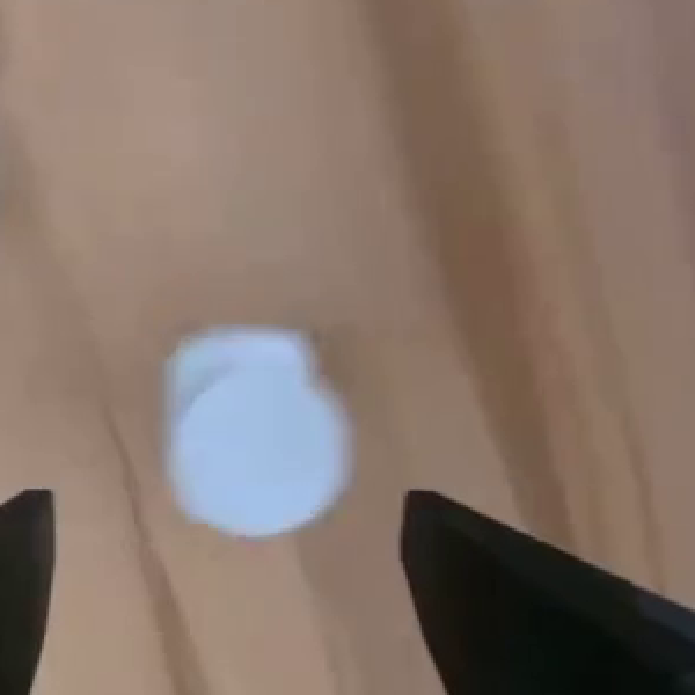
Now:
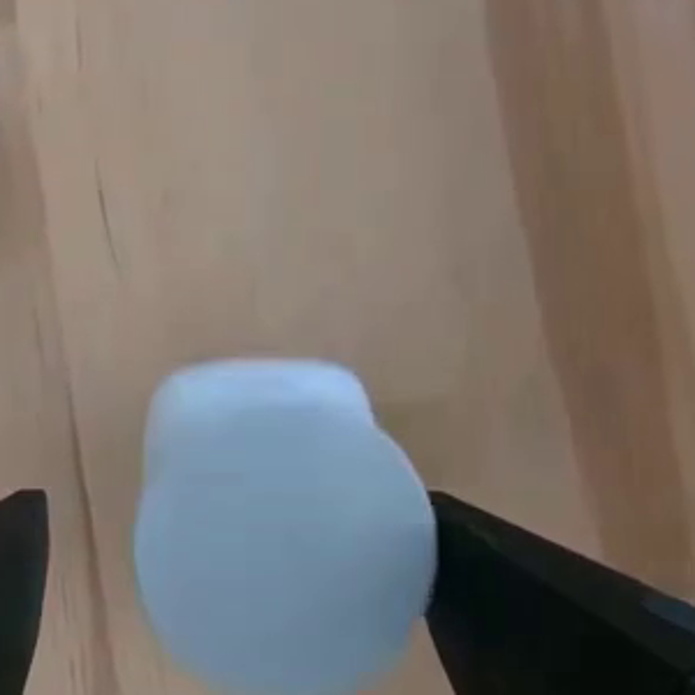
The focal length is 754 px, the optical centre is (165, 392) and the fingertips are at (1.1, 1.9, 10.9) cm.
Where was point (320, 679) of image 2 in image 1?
[285, 517]
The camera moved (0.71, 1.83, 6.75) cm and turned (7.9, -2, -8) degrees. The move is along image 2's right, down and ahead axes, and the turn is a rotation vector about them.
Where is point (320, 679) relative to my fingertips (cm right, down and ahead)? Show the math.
Match in image 1: (285, 517)
Lens distortion: small
With the camera's turn undone = (285, 517) rotated by (-7.9, 2, 8) degrees = (290, 646)
Parallax in y = 646 - 679 = -33 px
Pixels from centre = 646 - 392 = 254 px
Depth = (focal length * move down - pixels from centre * move ahead) / parallax = (754 * 1.83 - 254 * 6.75) / (-33) = (1379.82 - 1714.5) / (-33) = -334.68 / (-33) = 10.1 cm
Right of the camera = (x - centre x) * depth / focal length = (320 - 165) * 10.1 / 754 = 2.1 cm
Down from the camera = (y - centre y) * depth / focal length = (679 - 392) * 10.1 / 754 = 3.8 cm
From the fingertips = (right, down, depth) - fingertips = (2.1, 3.8, 10.1) - (1.1, 1.9, 10.9) = (1.0, 1.9, -0.8) cm
Between the fingers? maybe
